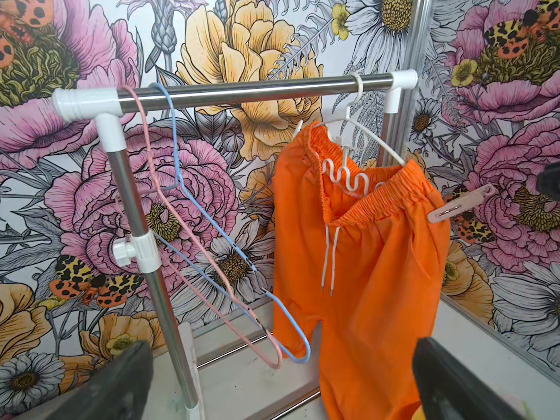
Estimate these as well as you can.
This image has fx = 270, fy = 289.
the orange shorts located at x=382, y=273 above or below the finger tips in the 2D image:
above
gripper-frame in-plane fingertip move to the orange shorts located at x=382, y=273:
right: 14 cm, down: 17 cm
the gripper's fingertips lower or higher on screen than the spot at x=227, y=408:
higher
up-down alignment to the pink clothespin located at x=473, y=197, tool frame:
down: 4 cm
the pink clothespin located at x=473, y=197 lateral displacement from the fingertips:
right: 21 cm
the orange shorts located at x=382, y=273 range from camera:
39 cm
